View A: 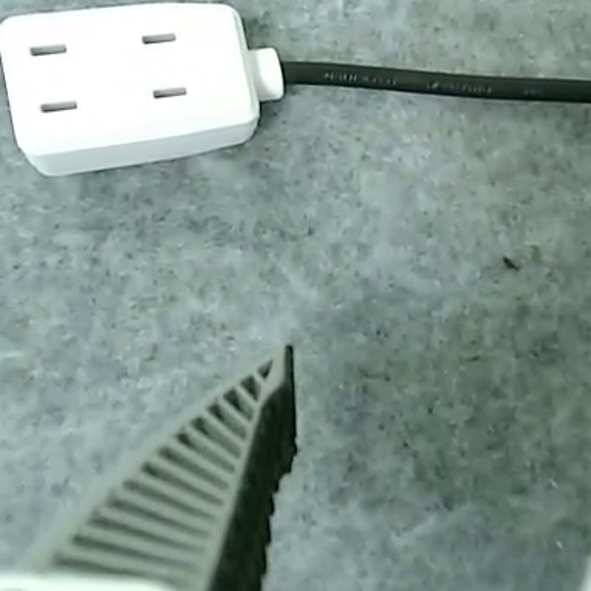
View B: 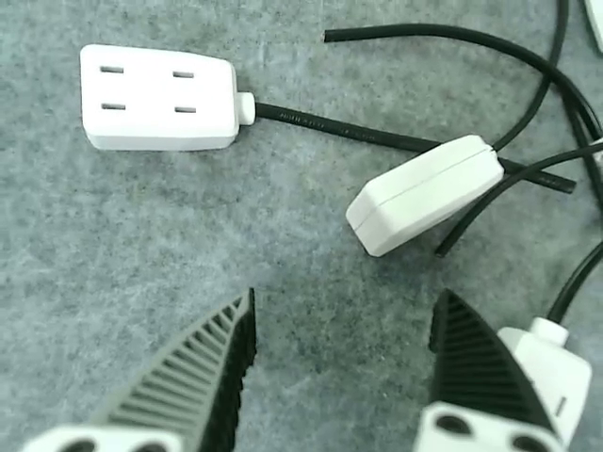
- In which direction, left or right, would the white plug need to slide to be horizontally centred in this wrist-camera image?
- right
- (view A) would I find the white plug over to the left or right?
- left
